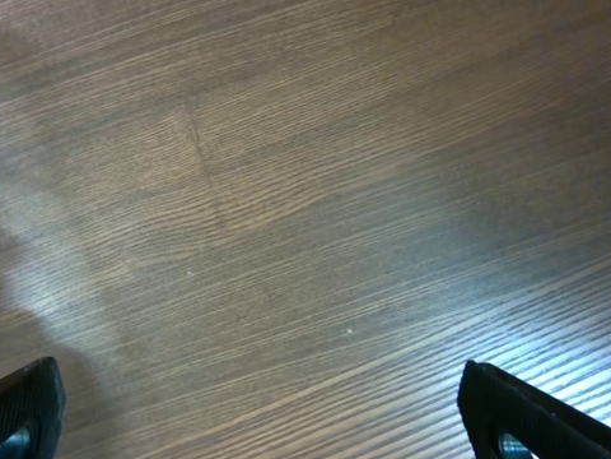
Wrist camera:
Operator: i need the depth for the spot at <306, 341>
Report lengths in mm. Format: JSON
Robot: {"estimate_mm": 295}
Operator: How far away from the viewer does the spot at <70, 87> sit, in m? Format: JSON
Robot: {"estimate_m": 0.281}
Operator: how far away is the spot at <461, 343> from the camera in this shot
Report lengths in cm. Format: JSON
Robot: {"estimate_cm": 30.8}
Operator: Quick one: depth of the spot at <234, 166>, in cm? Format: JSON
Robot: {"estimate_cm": 29.3}
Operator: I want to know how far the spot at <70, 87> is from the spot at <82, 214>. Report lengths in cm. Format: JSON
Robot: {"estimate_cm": 9.2}
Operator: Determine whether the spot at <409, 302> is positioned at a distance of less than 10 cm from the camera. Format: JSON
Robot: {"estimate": false}
